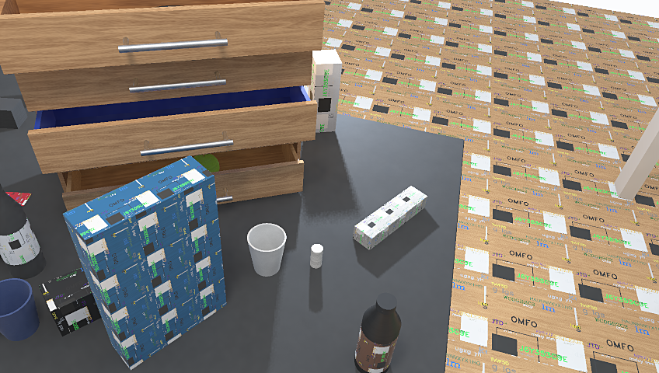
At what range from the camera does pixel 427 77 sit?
3516mm

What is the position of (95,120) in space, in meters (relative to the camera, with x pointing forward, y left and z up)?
(0.974, 0.445, 0.127)

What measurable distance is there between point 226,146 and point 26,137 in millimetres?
626

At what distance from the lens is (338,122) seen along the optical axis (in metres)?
1.382

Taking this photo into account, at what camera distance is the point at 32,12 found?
83.0cm

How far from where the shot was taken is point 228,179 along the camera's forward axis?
3.477ft

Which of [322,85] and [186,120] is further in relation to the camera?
[322,85]

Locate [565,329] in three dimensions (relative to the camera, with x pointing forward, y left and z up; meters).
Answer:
(2.042, -0.944, -0.574)

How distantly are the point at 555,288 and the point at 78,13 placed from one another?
2103mm

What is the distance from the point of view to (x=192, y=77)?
2.853 ft

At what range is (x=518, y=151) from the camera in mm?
2936

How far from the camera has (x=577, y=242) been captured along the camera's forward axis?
7.943 ft

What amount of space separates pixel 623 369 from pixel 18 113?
2.174 meters

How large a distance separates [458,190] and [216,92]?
24.26 inches

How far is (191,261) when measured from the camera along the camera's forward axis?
78.1 cm

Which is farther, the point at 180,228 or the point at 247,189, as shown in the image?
the point at 247,189

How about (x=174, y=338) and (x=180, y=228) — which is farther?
(x=174, y=338)
